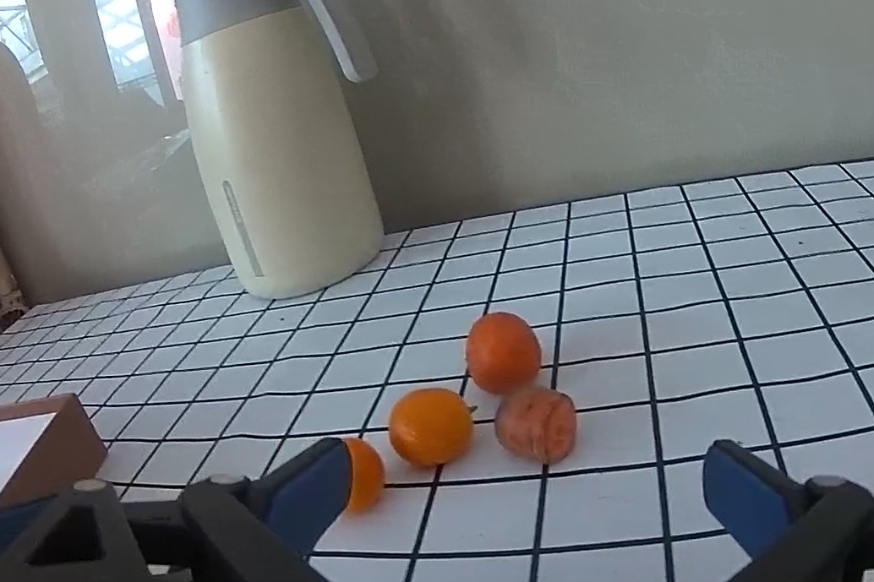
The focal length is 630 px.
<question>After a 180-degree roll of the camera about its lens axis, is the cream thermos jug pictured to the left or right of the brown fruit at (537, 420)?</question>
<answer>right</answer>
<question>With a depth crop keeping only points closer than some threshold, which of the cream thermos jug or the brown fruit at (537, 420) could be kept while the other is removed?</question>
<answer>the brown fruit</answer>
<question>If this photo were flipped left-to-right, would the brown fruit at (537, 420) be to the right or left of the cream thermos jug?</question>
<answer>left</answer>
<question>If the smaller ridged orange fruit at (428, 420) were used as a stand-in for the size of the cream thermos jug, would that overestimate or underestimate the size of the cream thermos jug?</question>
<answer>underestimate</answer>
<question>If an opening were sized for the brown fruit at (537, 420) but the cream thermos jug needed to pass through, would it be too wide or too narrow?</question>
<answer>too narrow</answer>
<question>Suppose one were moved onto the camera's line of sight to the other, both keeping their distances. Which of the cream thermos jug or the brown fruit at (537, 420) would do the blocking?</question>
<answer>the brown fruit</answer>
